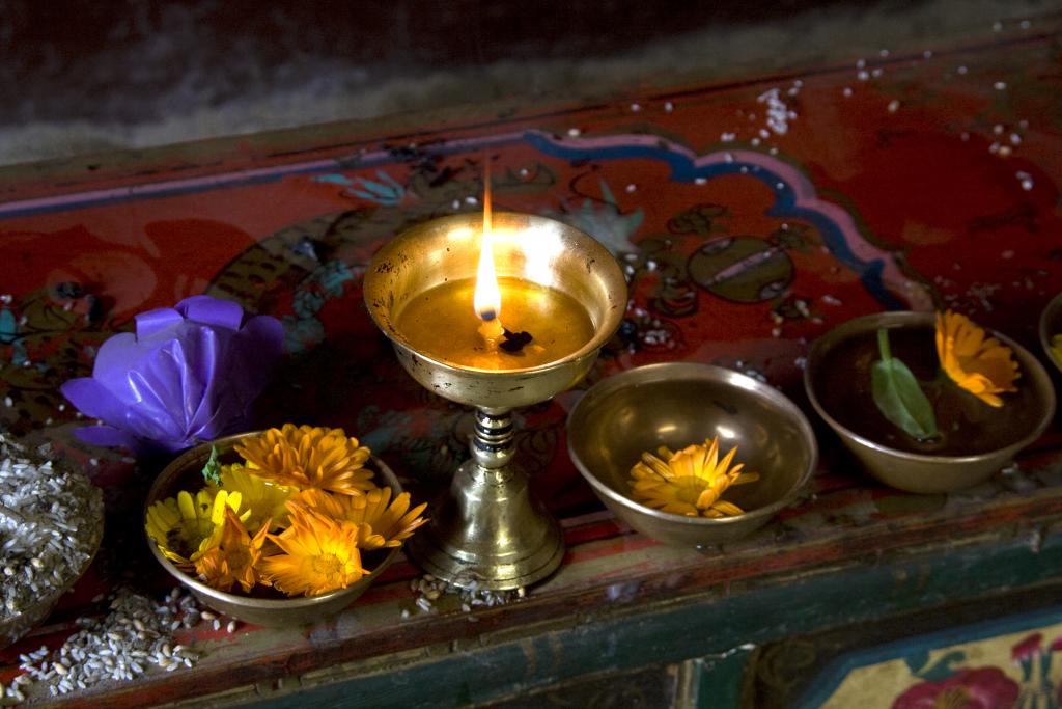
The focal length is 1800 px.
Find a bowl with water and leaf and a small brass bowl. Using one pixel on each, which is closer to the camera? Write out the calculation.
Bowl with water and leaf: at (927, 398), depth ≈ 71.7 cm
Small brass bowl: at (257, 604), depth ≈ 58.8 cm
Compare the depths: 58.8 < 71.7
Closer to the camera: small brass bowl
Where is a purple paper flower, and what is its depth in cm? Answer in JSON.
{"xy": [178, 377], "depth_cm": 64.8}
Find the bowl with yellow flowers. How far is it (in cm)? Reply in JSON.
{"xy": [278, 522], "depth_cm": 62.7}
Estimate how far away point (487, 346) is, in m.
0.58
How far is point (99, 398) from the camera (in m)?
0.66
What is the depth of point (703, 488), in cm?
64.6
